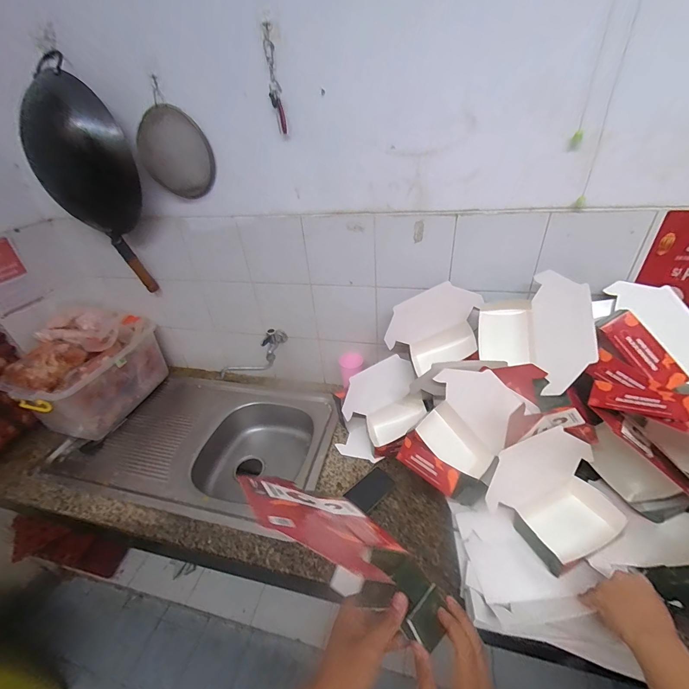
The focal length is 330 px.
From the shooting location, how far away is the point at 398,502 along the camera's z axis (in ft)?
2.759

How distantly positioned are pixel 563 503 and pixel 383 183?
85.3cm

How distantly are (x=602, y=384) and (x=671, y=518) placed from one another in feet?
1.110

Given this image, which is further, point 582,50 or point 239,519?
point 239,519

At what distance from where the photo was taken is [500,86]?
641 millimetres

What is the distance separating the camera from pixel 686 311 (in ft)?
2.448

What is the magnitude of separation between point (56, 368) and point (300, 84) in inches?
42.92

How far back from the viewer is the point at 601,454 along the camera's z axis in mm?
879

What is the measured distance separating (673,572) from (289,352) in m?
1.081

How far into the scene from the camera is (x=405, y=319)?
93.6cm

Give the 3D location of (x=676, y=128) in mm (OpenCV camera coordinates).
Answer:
(627, -409, 616)

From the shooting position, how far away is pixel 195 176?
0.856 meters

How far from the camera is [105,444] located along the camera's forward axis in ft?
3.684

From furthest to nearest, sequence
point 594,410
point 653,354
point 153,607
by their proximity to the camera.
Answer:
point 153,607
point 594,410
point 653,354

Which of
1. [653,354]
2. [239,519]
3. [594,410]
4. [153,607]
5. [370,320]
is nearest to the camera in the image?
[653,354]

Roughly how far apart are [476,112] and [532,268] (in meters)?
0.378

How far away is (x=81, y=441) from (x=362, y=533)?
3.906ft

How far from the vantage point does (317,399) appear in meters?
1.201

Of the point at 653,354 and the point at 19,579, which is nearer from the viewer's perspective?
the point at 653,354

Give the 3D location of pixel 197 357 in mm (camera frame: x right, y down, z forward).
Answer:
(-616, 55, 1368)

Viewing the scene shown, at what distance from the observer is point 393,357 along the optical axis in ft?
3.305

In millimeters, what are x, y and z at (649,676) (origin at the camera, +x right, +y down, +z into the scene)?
(397, 431, 423)

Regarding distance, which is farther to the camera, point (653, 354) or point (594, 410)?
point (594, 410)
